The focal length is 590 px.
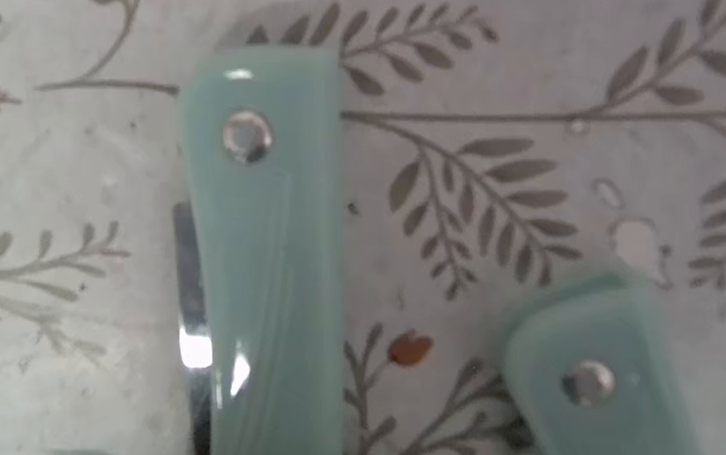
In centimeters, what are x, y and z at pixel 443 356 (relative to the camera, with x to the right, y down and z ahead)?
(1.1, 1.8, 9.8)

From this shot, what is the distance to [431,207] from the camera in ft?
0.298

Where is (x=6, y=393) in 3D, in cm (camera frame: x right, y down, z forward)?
(-6.0, 2.6, 9.4)

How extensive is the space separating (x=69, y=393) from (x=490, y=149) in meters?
0.076

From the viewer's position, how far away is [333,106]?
0.082 m

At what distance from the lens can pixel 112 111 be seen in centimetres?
8.3

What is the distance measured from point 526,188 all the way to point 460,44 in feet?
0.072

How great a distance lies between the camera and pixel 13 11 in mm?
78

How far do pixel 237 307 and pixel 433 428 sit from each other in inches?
1.50

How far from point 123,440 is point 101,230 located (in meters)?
0.034

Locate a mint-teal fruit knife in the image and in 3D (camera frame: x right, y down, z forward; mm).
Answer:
(261, 296), at (-15, 9, 85)

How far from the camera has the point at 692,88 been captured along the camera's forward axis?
8.9 centimetres

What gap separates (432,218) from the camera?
91 mm

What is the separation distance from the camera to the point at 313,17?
8.2cm

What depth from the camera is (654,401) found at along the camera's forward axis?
94mm
